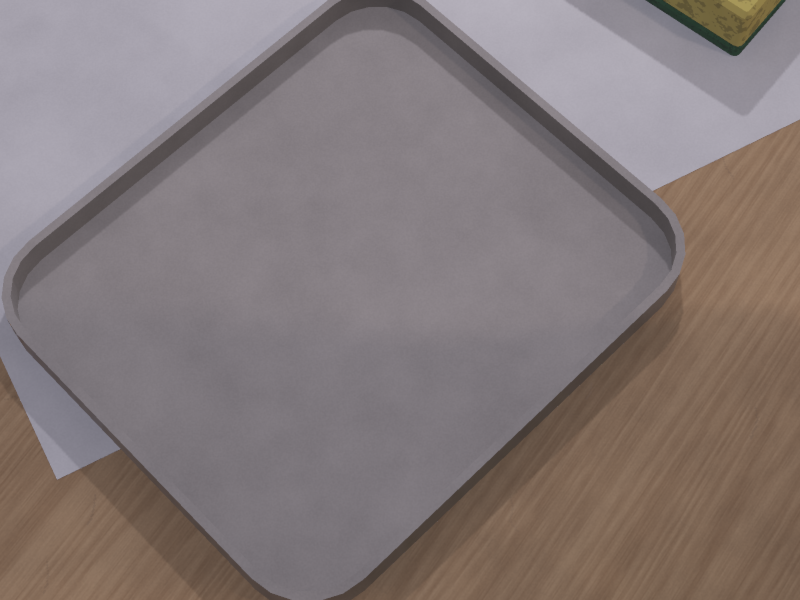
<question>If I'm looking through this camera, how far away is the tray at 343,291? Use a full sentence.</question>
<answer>The tray at 343,291 lies at roughly 24.3 inches from the camera.</answer>
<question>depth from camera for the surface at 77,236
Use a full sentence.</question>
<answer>Seen from the camera, the surface at 77,236 lies at a depth of 24.7 inches.</answer>
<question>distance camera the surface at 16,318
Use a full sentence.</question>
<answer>The surface at 16,318 is at a depth of 23.6 inches.</answer>
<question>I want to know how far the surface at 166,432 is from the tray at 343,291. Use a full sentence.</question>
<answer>The distance separating the surface at 166,432 and the tray at 343,291 is roughly 3.3 inches.</answer>
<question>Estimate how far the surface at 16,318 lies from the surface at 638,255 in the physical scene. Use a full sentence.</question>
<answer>The distance from the surface at 638,255 to the surface at 16,318 is 9.2 inches.</answer>
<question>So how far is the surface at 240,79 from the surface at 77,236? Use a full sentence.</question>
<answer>The segment joining the surface at 240,79 and the surface at 77,236 has a length of 3.5 inches.</answer>
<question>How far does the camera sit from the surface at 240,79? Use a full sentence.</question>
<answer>The surface at 240,79 lies at roughly 25.3 inches from the camera.</answer>
